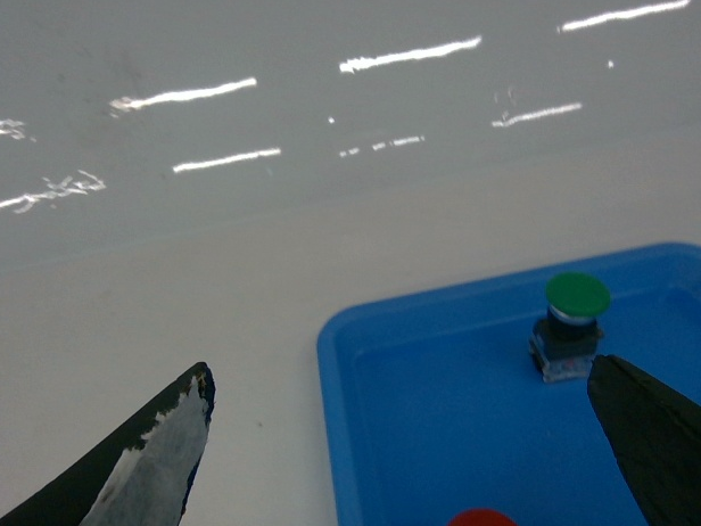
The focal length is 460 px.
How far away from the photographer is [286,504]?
283mm

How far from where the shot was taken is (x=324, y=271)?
0.458 metres

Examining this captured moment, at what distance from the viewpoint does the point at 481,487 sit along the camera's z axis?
272mm

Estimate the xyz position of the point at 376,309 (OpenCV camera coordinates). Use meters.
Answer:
(0.020, 0.037, 0.360)

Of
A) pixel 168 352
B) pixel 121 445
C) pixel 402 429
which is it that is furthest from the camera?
pixel 168 352

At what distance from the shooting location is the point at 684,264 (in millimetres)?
365

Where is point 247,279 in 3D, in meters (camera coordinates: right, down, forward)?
(-0.103, 0.017, 0.467)

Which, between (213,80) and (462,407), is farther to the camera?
(213,80)

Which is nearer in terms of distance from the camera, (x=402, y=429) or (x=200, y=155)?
(x=402, y=429)

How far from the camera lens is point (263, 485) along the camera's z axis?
29.5 cm

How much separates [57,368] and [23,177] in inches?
9.50

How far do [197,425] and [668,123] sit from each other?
2.264 ft

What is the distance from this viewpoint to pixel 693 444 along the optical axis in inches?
2.86

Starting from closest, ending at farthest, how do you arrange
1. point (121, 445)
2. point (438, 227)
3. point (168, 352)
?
point (121, 445)
point (168, 352)
point (438, 227)

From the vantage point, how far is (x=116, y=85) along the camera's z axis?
502mm

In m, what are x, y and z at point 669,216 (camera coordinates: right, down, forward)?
(0.320, -0.046, 0.453)

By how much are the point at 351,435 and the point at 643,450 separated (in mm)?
217

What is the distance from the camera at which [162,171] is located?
535mm

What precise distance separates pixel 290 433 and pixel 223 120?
0.360 metres

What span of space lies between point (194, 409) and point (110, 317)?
41.4 centimetres

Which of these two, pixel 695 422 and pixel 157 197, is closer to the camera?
pixel 695 422

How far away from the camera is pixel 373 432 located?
0.309m

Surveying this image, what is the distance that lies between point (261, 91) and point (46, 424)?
378 millimetres
